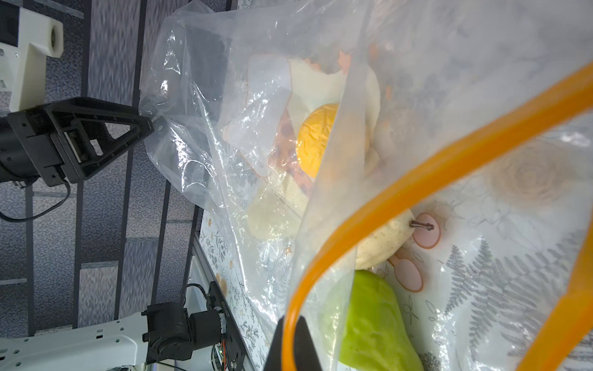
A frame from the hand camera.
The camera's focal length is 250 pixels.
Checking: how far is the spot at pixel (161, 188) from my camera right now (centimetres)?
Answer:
65.6 centimetres.
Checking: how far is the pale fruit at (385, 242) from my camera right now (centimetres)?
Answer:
19.2 centimetres.
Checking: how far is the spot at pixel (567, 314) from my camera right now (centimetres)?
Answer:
13.7 centimetres.
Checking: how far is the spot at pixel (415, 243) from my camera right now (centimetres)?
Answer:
20.6 centimetres.
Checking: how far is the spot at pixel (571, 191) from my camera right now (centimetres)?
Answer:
14.1 centimetres.
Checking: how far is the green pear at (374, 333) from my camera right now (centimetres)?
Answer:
17.5 centimetres.
